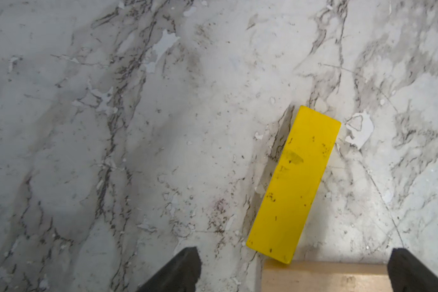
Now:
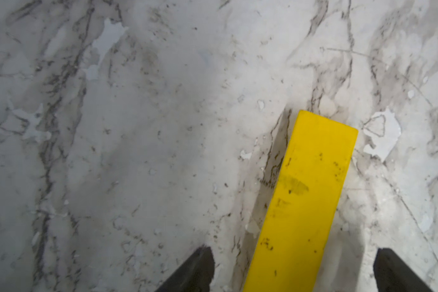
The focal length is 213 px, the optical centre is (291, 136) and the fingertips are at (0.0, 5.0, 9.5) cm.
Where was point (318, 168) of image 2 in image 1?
[311, 147]
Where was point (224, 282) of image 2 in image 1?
[236, 228]
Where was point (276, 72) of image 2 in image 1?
[285, 78]
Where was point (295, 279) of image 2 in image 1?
[290, 224]
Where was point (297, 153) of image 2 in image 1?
[296, 135]
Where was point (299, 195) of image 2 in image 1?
[296, 164]
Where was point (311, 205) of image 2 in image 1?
[304, 172]
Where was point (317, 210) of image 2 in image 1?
[308, 176]
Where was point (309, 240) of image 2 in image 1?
[301, 197]
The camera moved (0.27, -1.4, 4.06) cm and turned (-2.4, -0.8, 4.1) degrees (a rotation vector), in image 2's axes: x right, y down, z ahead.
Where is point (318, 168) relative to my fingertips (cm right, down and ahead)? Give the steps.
Same point in image 1: (311, 147)
Lens distortion: small
Without the rotation = (311, 147) rotated by (2.4, 0.8, -4.1) degrees = (314, 137)
Shift in y = 137 - 168 = -31 px
Pixels from centre = 137 - 136 = 1 px
Depth = (focal length × move down - pixels from centre × move ahead) / shift = (213 × (-1.4) - 1 × 4.06) / (-31) = (-298.2 - 4.06) / (-31) = -302.26 / (-31) = 9.8 cm
Right of the camera = (x - centre x) × depth / focal length = (318 - 291) × 9.8 / 213 = 1.2 cm
Down from the camera = (y - centre y) × depth / focal length = (168 - 136) × 9.8 / 213 = 1.5 cm
Offset = (right, down, depth) - fingertips = (1.2, 1.5, 9.8) - (0.0, 5.0, 9.5) = (1.2, -3.5, 0.3) cm
Would closing now pinch that exact spot? no
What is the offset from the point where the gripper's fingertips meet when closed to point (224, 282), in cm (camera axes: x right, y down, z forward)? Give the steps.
Same point in image 1: (236, 228)
Lens distortion: small
Without the rotation = (236, 228) rotated by (2.4, 0.8, -4.1) degrees = (246, 221)
Shift in y = 221 - 282 = -61 px
Pixels from centre = 221 - 136 = 85 px
Depth = (focal length × move down - pixels from centre × move ahead) / shift = (213 × (-1.4) - 85 × 4.06) / (-61) = (-298.2 - 345.1) / (-61) = -643.3 / (-61) = 10.5 cm
Right of the camera ≈ -3.3 cm
Down from the camera ≈ 6.8 cm
Offset = (right, down, depth) - fingertips = (-3.3, 6.8, 10.5) - (0.0, 5.0, 9.5) = (-3.3, 1.8, 1.0) cm
Would closing now pinch that exact spot? no
